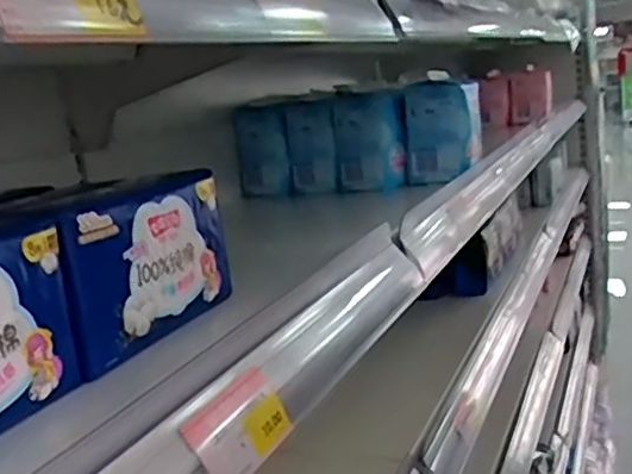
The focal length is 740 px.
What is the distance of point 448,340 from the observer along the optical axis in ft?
3.95

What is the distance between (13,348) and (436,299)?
895 millimetres

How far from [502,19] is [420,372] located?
24.03 inches

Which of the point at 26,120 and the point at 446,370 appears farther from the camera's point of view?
the point at 446,370

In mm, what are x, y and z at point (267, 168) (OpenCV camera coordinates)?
(-63, -89, 963)

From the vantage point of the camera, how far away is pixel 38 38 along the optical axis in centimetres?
22.8

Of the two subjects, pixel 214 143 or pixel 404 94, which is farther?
pixel 214 143

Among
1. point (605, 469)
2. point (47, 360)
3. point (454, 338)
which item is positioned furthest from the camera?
point (605, 469)

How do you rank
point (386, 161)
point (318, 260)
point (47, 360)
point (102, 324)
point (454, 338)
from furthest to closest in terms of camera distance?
point (454, 338)
point (386, 161)
point (318, 260)
point (102, 324)
point (47, 360)

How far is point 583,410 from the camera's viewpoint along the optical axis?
2.53 metres

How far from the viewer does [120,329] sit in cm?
37.8

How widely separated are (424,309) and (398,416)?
235 mm

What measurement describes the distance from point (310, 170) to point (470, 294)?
357 millimetres

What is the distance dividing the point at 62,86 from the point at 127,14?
43.7 cm

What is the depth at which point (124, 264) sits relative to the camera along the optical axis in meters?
0.38

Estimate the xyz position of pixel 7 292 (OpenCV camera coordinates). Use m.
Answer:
(-0.129, 0.023, 0.312)

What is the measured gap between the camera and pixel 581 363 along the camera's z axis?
2.62 metres

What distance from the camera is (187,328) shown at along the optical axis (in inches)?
16.87

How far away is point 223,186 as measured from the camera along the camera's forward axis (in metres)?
0.97

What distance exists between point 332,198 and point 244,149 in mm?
144

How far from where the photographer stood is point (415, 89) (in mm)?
877

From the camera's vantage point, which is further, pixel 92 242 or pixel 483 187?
pixel 483 187

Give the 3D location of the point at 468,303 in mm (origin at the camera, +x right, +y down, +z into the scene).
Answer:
(236, 102, 1144)
